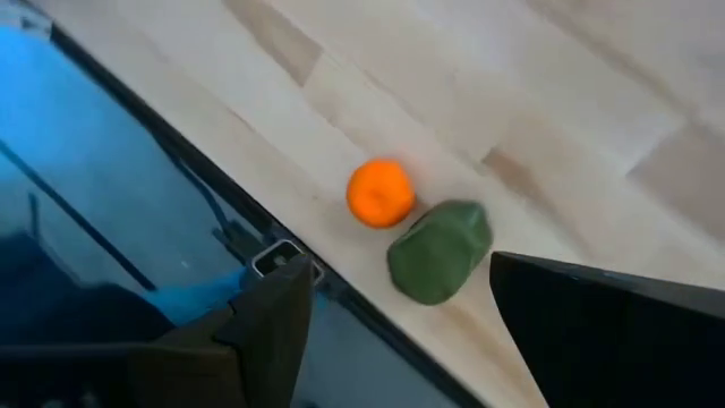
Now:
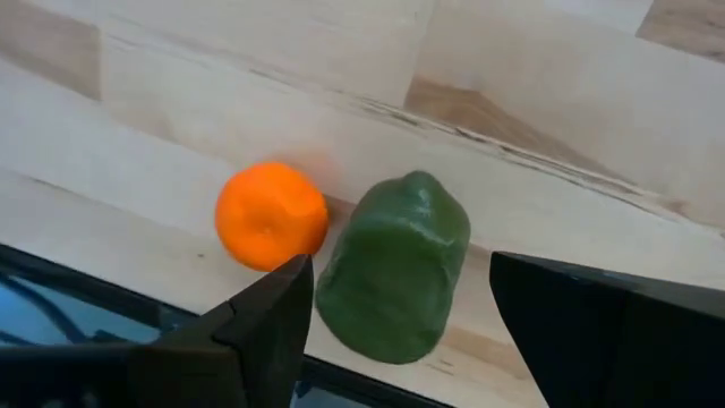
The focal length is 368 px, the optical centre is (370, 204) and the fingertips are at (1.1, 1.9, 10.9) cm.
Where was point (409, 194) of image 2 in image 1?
[468, 212]
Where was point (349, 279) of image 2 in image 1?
[415, 244]
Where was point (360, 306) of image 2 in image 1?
[416, 260]
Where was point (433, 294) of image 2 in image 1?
[460, 267]
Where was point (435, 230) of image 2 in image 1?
[474, 235]
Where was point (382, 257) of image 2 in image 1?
[439, 239]
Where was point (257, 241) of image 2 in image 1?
[369, 205]
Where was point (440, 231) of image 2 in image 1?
[476, 237]
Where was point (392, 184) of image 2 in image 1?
[459, 203]
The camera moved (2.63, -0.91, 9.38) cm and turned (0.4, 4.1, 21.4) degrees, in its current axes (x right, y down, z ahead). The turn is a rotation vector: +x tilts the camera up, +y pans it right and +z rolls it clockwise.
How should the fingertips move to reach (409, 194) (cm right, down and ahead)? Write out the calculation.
In image 1: (468, 212)
Lens distortion: small
With the camera's turn undone = (468, 212) rotated by (-0.4, -4.1, -21.4) degrees = (438, 183)
Parallax in x = 438 - 409 = 29 px
Pixels from centre = 438 - 370 = 68 px
Depth = (focal length * move right - pixels from centre * move ahead) / parallax = (368 * 2.63 - 68 * 9.38) / 29 = (967.84 - 637.84) / 29 = 330 / 29 = 11.4 cm
Right of the camera = (x - centre x) * depth / focal length = (409 - 370) * 11.4 / 368 = 1.2 cm
Down from the camera = (y - centre y) * depth / focal length = (194 - 204) * 11.4 / 368 = -0.3 cm
From the fingertips = (right, down, depth) - fingertips = (1.2, -0.3, 11.4) - (1.1, 1.9, 10.9) = (0.1, -2.2, 0.5) cm
Is that point where the fingertips would close? no
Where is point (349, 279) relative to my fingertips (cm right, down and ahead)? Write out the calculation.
In image 1: (415, 244)
Lens distortion: small
With the camera's turn undone = (415, 244) rotated by (-0.4, -4.1, -21.4) degrees = (401, 232)
Parallax in x = 401 - 349 = 52 px
Pixels from centre = 401 - 370 = 31 px
Depth = (focal length * move right - pixels from centre * move ahead) / parallax = (368 * 2.63 - 31 * 9.38) / 52 = (967.84 - 290.78) / 52 = 677.06 / 52 = 13.0 cm
Right of the camera = (x - centre x) * depth / focal length = (349 - 370) * 13.0 / 368 = -0.7 cm
Down from the camera = (y - centre y) * depth / focal length = (279 - 204) * 13.0 / 368 = 2.6 cm
From the fingertips = (right, down, depth) - fingertips = (-0.7, 2.6, 13.0) - (1.1, 1.9, 10.9) = (-1.8, 0.7, 2.1) cm
Is that point where the fingertips would close? no
